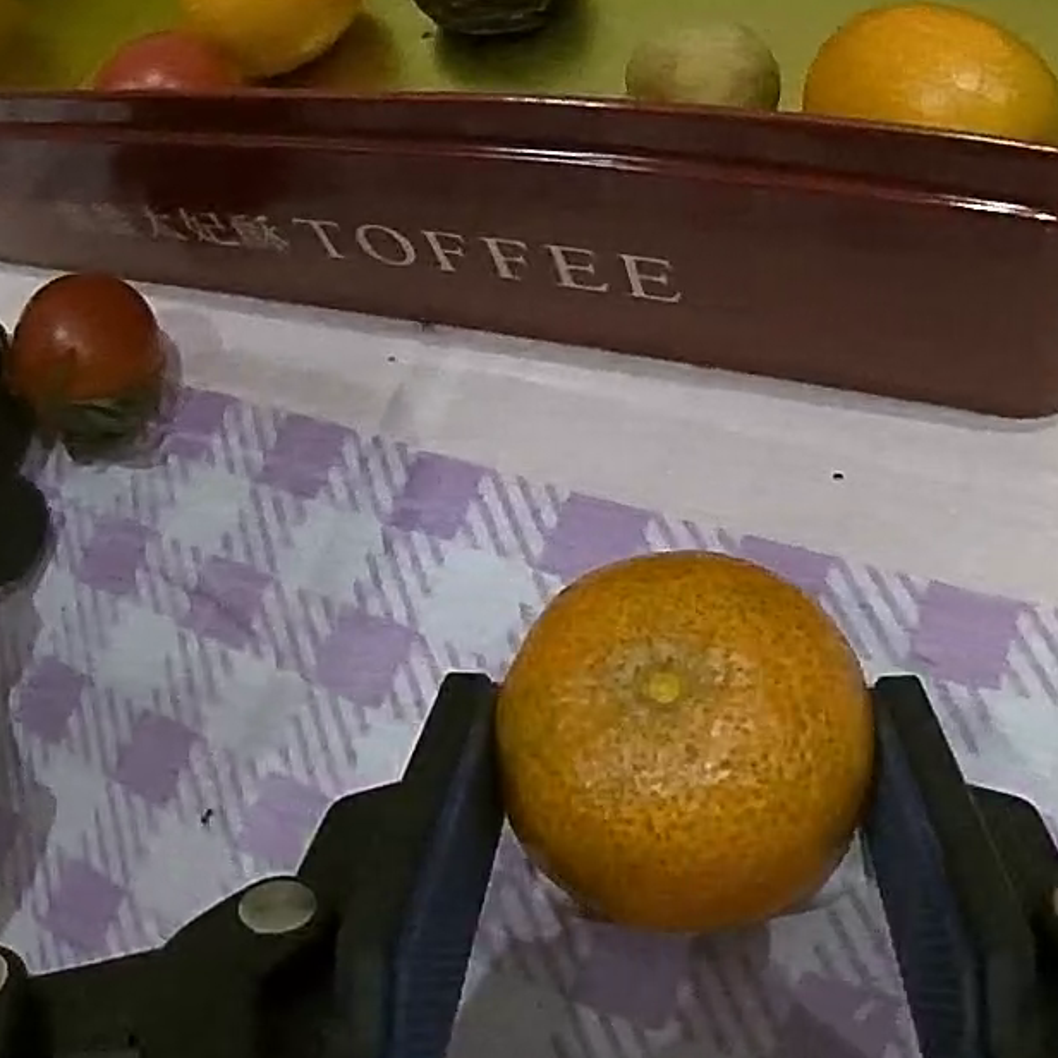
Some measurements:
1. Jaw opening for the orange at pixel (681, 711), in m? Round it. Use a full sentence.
To fit around the orange at pixel (681, 711), the fingers should spread 0.04 m.
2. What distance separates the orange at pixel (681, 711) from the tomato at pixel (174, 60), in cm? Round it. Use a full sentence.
The distance from the orange at pixel (681, 711) to the tomato at pixel (174, 60) is 16 cm.
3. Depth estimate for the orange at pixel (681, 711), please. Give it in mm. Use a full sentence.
Relative to the camera, the orange at pixel (681, 711) sits at a depth of 101 mm.
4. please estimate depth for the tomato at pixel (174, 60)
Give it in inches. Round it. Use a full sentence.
The z-distance from the camera to the tomato at pixel (174, 60) is 7 in.
